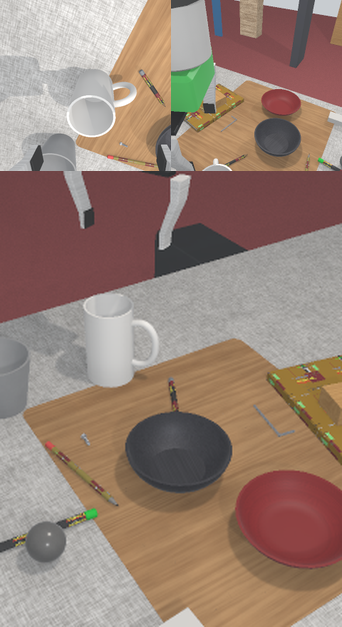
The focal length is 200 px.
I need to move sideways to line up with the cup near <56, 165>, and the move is 0.102 metres to the left.
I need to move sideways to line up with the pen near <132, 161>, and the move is 0.062 metres to the right.
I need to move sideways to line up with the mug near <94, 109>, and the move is 0.018 metres to the left.
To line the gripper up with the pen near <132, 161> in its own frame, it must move 0.192 metres down.
